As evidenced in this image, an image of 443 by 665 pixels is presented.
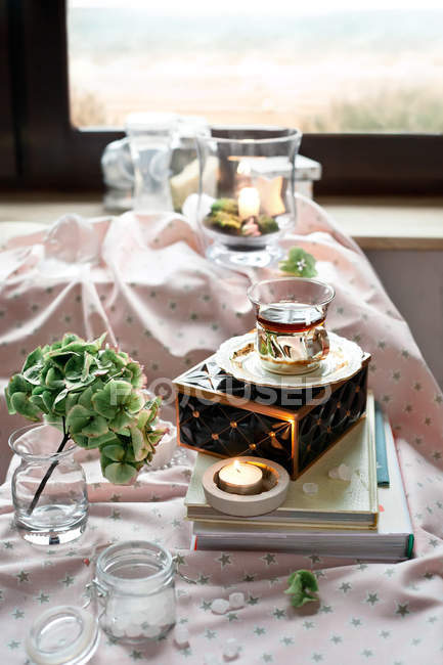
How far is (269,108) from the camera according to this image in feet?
6.20

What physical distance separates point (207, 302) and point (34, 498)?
0.51m

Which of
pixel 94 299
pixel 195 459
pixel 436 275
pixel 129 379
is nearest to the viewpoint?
pixel 129 379

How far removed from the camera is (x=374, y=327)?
1.25 meters

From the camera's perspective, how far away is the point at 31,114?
1851 mm

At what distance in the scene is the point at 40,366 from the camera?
87 cm

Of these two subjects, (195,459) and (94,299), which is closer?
(195,459)

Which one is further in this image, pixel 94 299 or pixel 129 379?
pixel 94 299

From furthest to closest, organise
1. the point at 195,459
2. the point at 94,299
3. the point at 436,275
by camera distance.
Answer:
the point at 436,275 → the point at 94,299 → the point at 195,459

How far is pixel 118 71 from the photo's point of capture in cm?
187

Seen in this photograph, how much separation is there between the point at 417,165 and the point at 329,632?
4.37 feet

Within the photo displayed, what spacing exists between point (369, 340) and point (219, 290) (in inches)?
10.0

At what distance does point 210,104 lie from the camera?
1.89 m

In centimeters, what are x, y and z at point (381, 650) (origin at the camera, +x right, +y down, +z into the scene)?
(15, 30, 74)

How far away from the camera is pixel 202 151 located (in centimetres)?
140

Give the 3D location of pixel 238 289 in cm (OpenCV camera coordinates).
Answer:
(3, -7, 132)

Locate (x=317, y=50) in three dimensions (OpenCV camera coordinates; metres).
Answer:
(0.22, -0.65, 1.84)

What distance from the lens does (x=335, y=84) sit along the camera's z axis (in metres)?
1.86

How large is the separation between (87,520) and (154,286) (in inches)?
18.7

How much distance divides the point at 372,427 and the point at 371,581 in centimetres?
28

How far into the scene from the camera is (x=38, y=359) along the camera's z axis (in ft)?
2.92

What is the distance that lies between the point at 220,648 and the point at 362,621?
142 millimetres
